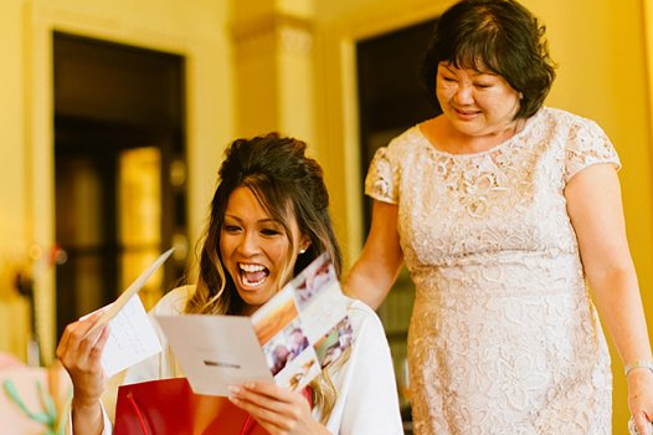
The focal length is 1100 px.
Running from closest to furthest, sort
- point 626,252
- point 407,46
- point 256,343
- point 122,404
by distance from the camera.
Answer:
point 256,343 < point 122,404 < point 626,252 < point 407,46

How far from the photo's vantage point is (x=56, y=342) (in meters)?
6.76

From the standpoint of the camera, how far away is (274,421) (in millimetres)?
1637

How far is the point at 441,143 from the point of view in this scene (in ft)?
8.46

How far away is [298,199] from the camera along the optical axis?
2123 millimetres

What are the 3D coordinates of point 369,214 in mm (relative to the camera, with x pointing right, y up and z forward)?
(274, 20, 7003)

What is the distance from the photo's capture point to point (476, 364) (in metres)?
2.41

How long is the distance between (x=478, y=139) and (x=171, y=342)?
3.71 ft

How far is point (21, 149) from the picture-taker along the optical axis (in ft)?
21.3

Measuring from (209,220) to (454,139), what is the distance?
651 millimetres

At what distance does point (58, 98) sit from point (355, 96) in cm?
189

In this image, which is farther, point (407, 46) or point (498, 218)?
point (407, 46)

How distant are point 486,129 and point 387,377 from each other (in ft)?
2.33

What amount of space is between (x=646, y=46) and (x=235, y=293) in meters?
3.53

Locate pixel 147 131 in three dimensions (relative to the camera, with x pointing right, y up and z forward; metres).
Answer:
(-1.21, 0.58, 7.39)

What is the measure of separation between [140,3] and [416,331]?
17.0ft

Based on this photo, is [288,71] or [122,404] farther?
[288,71]

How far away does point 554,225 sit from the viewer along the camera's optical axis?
2.36 m

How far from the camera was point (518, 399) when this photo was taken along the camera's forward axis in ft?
7.81

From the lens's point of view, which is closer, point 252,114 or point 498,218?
point 498,218

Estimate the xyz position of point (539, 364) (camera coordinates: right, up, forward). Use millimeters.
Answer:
(462, -319, 2380)

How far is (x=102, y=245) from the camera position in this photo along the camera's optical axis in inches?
304

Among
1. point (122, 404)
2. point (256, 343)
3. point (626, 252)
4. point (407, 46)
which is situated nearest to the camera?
point (256, 343)
